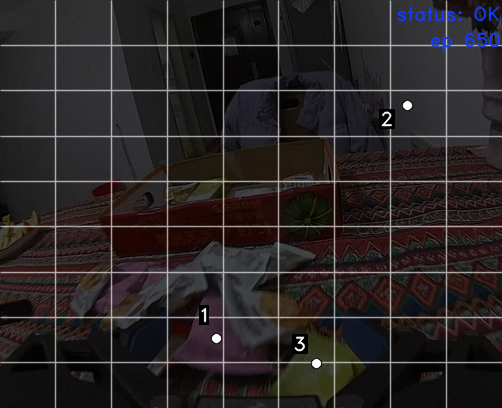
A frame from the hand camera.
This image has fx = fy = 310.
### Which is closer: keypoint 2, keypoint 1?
Of keypoint 2 and keypoint 1, nearest the camera position is keypoint 1.

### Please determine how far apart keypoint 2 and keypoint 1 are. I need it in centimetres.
The distance separating keypoint 2 and keypoint 1 is roughly 153.0 cm.

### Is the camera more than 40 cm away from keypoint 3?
Nope

